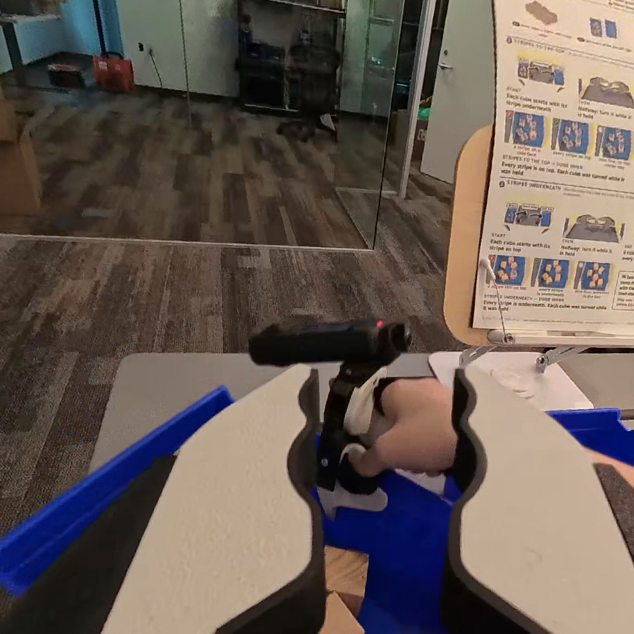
The estimated depth of the spot at (413, 519) from the camera is 0.38 m.
The scene depth at the spot at (137, 617) is 0.06 m.
The spot at (447, 340) lies at a distance from the spot at (411, 73) of about 2.77 m.
Relative to the camera, the spot at (447, 340) sits at a depth of 2.23 m.
The difference in camera distance, the spot at (4, 17) minus the spot at (411, 73), is 0.87 m.
Seen from the camera, the spot at (162, 263) lies at a depth of 2.74 m.
The z-distance from the camera to the spot at (439, 2) is 4.23 m.
